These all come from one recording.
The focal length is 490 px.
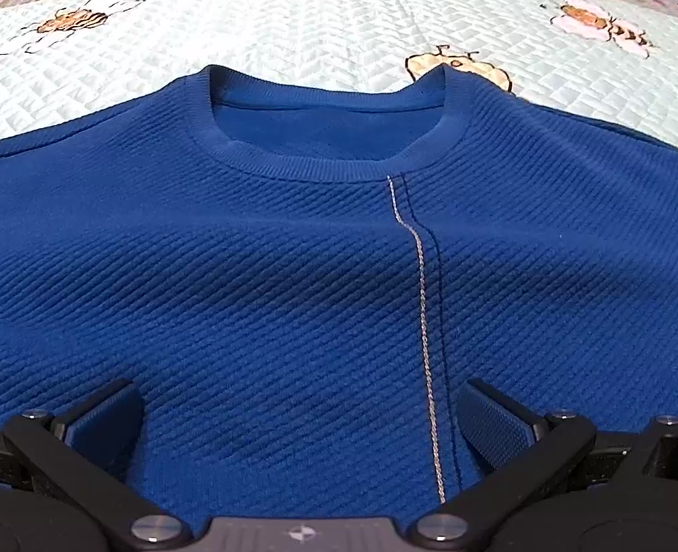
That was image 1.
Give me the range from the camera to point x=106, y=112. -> 23.8 centimetres
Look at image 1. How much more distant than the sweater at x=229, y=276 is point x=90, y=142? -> 6.3 centimetres
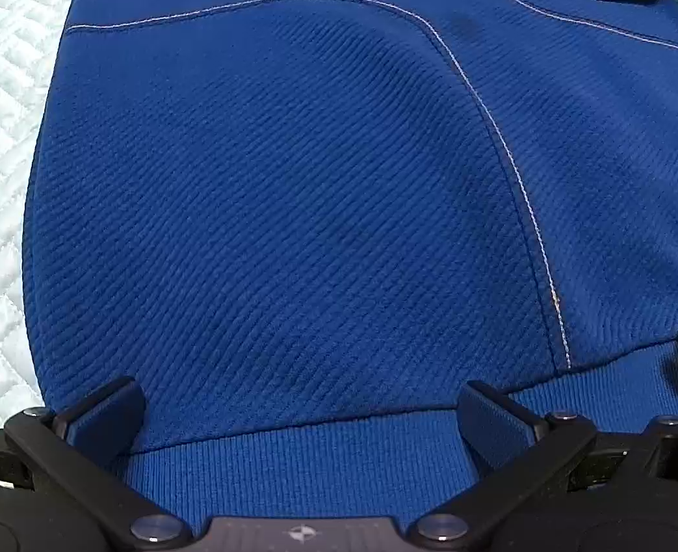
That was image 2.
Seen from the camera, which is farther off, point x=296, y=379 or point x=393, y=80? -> point x=393, y=80
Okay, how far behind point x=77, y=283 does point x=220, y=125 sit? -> 3.3 centimetres
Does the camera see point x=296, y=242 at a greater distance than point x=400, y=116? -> no
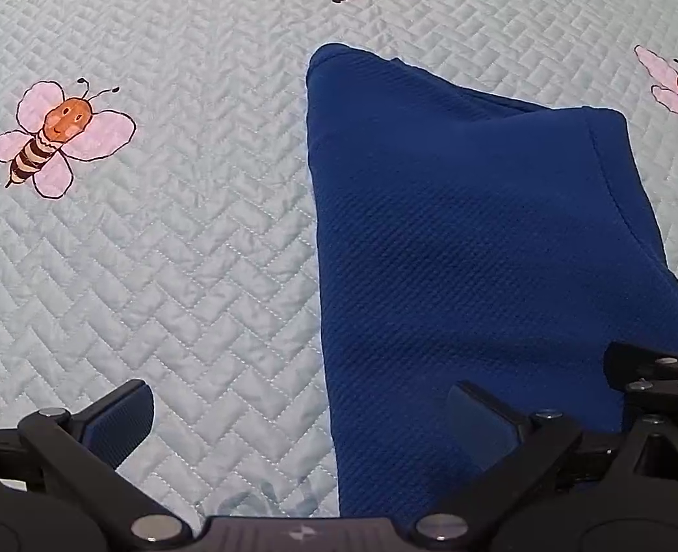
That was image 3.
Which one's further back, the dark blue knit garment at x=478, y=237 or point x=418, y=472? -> the dark blue knit garment at x=478, y=237
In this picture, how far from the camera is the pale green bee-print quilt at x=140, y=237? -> 28.8 centimetres
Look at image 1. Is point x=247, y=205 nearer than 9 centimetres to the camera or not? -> no
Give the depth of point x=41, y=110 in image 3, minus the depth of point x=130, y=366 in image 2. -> 20.5 centimetres
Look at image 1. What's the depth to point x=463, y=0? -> 42.8 centimetres
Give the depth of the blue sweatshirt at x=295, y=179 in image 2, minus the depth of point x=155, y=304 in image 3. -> -9.9 centimetres
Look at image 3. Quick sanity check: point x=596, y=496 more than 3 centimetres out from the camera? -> yes
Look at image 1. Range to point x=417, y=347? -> 14.9 centimetres
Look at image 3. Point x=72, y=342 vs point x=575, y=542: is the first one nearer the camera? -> no
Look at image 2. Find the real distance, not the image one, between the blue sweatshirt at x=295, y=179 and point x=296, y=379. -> 7.1 centimetres
